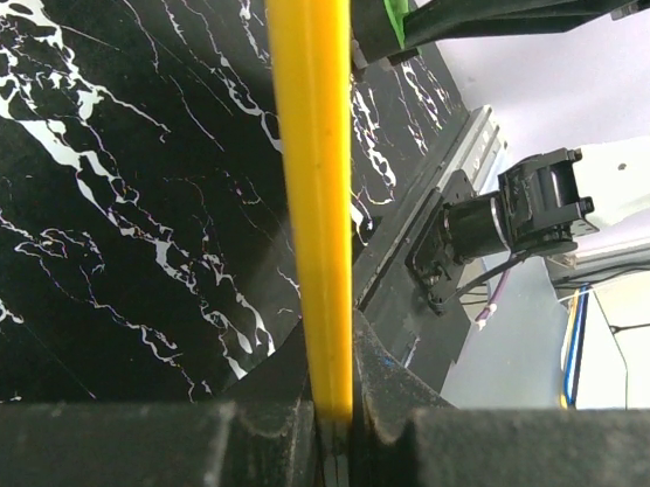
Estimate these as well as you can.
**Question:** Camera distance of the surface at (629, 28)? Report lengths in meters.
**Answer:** The camera is 0.610 m from the surface at (629, 28).

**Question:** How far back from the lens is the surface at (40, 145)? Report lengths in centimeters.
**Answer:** Maybe 24.0 cm.

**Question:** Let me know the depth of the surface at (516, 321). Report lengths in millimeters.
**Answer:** It's roughly 633 mm from the lens.

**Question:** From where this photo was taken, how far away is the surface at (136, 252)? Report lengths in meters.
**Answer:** 0.263 m, roughly.

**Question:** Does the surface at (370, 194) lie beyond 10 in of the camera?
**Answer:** Yes

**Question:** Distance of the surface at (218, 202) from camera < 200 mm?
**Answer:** No

